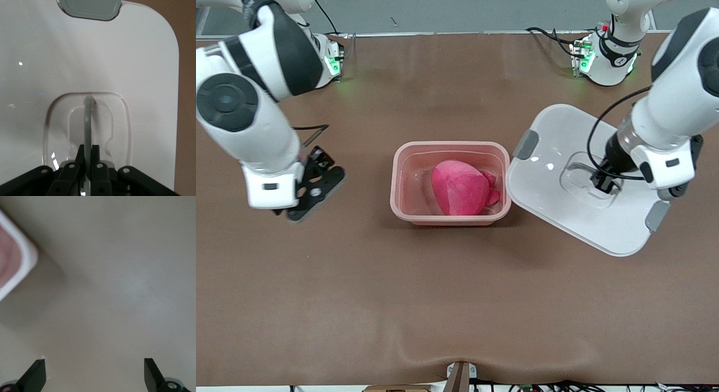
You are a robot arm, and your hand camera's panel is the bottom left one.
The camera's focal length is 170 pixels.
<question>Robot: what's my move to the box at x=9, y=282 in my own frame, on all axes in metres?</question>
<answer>Left by 0.182 metres; up by 0.075 metres; forward by 0.183 metres.</answer>
